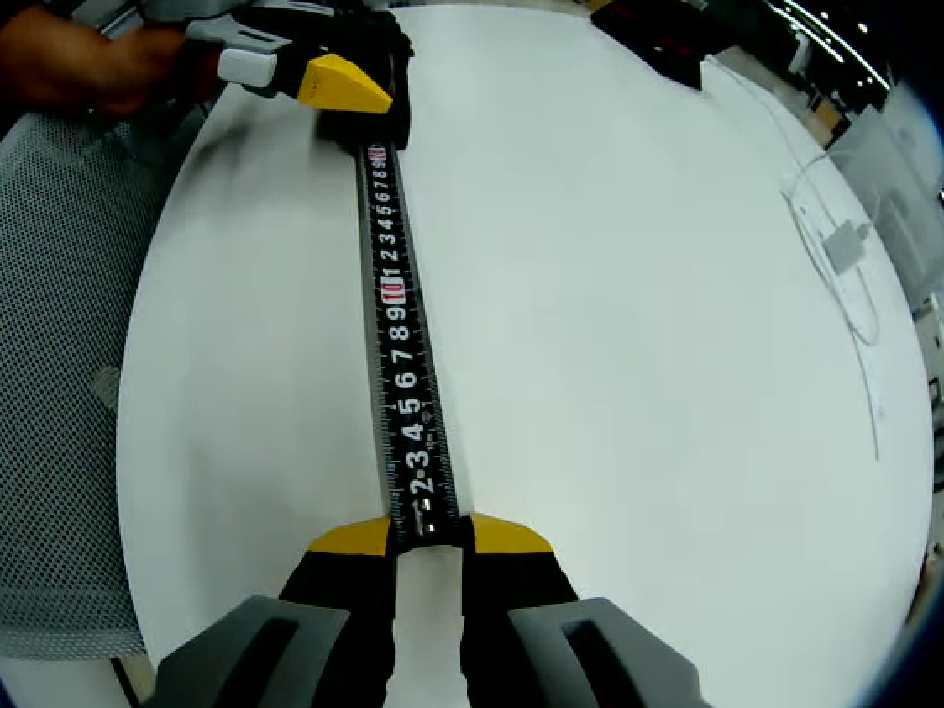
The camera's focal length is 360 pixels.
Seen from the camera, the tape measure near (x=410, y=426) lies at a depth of 118 millimetres.
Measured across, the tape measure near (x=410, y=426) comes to 23 millimetres.
